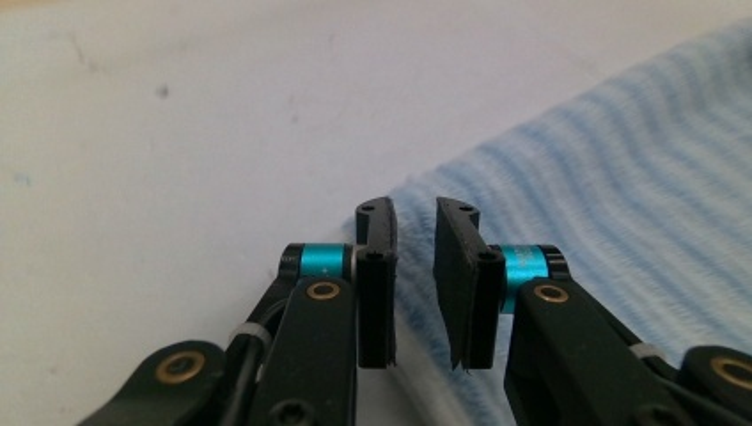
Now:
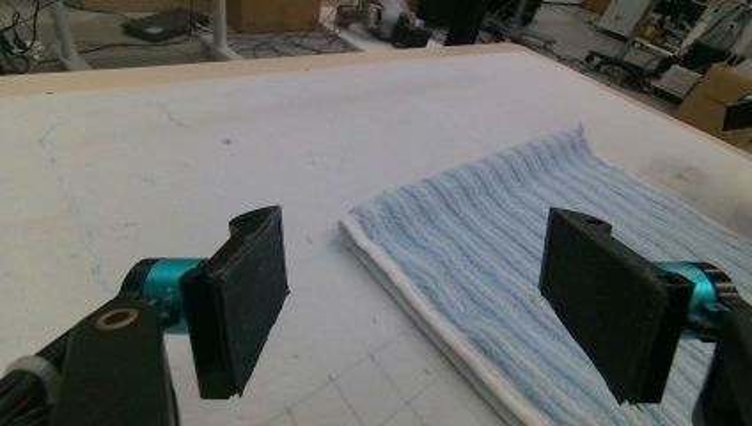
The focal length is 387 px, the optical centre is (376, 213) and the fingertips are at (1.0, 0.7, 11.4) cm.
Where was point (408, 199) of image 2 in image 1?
[455, 189]
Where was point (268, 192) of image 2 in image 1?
[217, 182]
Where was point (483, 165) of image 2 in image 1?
[591, 107]
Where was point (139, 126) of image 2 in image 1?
[29, 76]
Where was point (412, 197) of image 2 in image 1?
[461, 184]
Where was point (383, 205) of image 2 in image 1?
[407, 204]
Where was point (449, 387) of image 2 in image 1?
out of view
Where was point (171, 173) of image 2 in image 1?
[62, 158]
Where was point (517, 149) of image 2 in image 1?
[653, 72]
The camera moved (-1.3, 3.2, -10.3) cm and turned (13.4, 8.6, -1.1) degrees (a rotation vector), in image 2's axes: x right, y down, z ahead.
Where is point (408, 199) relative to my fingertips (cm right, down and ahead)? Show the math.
Match in image 1: (455, 189)
Lens distortion: small
With the camera's turn undone = (455, 189) rotated by (-13.4, -8.6, 1.1) degrees = (396, 281)
Disparity in y = 281 - 199 = 82 px
Pixels from centre = 281 - 213 = 68 px
Depth = (focal length * move down - pixels from centre * move ahead) / disparity = (387 * 3.2 - 68 * (-10.3)) / 82 = (1238.4 - (-700.4)) / 82 = 1938.8 / 82 = 23.6 cm
Right of the camera = (x - centre x) * depth / focal length = (408 - 376) * 23.6 / 387 = 2.0 cm
Down from the camera = (y - centre y) * depth / focal length = (199 - 213) * 23.6 / 387 = -0.9 cm
From the fingertips = (right, down, depth) - fingertips = (2.0, -0.9, 23.6) - (1.0, 0.7, 11.4) = (1.0, -1.6, 12.2) cm
If I closed now, would that point be between the fingertips? no
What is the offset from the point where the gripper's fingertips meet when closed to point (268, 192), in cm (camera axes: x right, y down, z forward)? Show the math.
Match in image 1: (217, 182)
Lens distortion: small
With the camera's turn undone = (217, 182) rotated by (-13.4, -8.6, 1.1) degrees = (142, 270)
Disparity in x = 142 - 268 = -126 px
Pixels from centre = 142 - 376 = -234 px
Depth = (focal length * move right - pixels from centre * move ahead) / disparity = (387 * (-1.3) - (-234) * (-10.3)) / (-126) = (-503.1 - 2410.2) / (-126) = -2913.3 / (-126) = 23.1 cm
Right of the camera = (x - centre x) * depth / focal length = (268 - 376) * 23.1 / 387 = -6.4 cm
Down from the camera = (y - centre y) * depth / focal length = (192 - 213) * 23.1 / 387 = -1.3 cm
From the fingertips = (right, down, depth) - fingertips = (-6.4, -1.3, 23.1) - (1.0, 0.7, 11.4) = (-7.4, -2.0, 11.7) cm
If I closed now, would that point be between the fingertips? no
